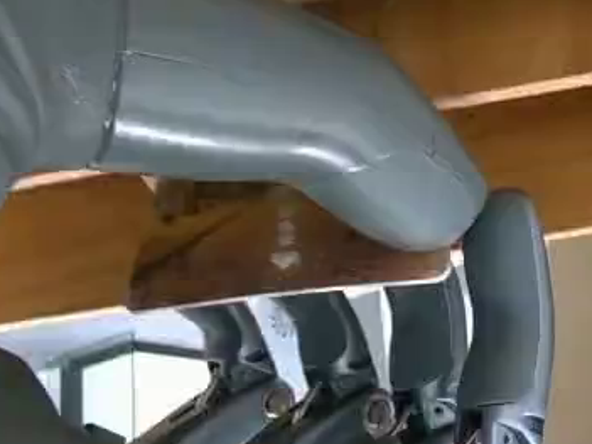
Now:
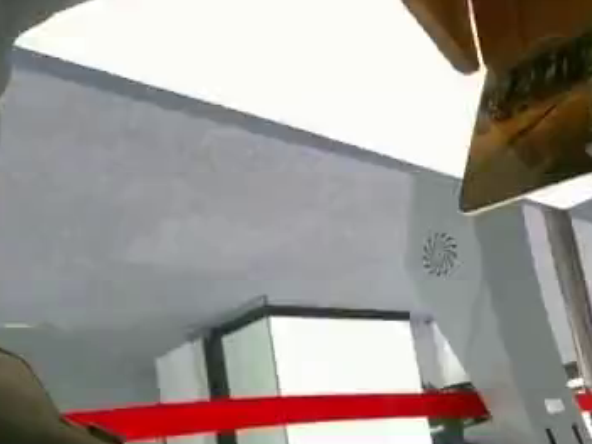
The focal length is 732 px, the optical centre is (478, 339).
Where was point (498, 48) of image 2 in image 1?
moved
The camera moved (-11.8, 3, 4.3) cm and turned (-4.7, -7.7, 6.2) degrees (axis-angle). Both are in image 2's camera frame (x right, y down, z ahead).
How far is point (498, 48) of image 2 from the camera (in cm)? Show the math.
Same point in image 1: it moved, so can't triangulate
Depth ≈ 14.3 cm
